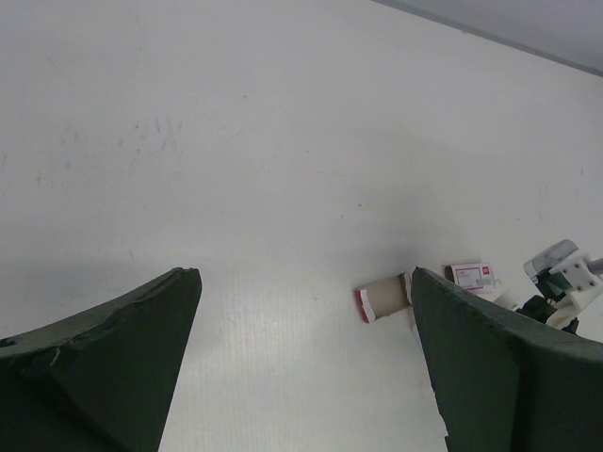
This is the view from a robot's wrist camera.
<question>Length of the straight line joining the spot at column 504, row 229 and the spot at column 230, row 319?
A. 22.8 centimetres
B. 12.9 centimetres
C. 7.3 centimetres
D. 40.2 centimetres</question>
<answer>D</answer>
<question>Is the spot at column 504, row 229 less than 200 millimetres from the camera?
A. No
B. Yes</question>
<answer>A</answer>
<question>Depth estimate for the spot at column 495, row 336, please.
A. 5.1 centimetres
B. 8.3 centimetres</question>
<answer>B</answer>
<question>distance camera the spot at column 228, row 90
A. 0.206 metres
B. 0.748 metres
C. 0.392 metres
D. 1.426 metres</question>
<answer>C</answer>
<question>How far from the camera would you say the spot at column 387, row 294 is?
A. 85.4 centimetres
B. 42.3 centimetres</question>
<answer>B</answer>
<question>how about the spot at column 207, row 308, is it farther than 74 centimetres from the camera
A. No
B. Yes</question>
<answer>A</answer>
